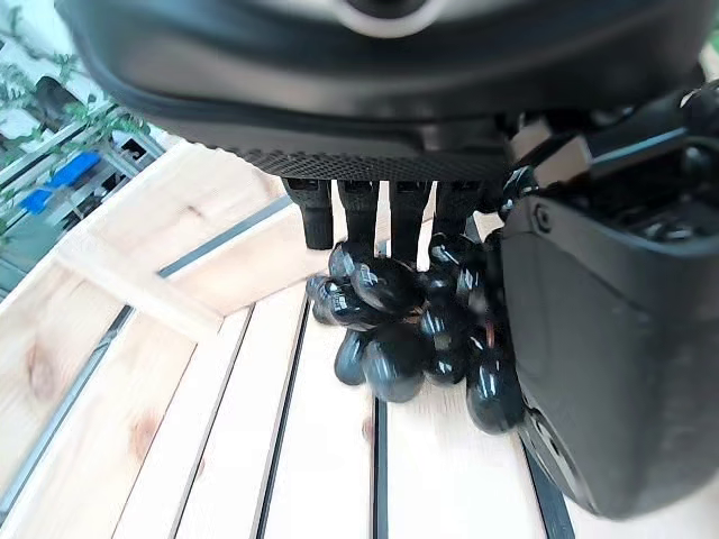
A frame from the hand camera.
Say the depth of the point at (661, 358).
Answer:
Looks like 4.8 centimetres.
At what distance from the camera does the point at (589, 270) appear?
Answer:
That's 5.4 centimetres.
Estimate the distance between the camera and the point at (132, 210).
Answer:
Roughly 26.2 centimetres.
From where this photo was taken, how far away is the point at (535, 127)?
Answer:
Depth: 5.5 centimetres.
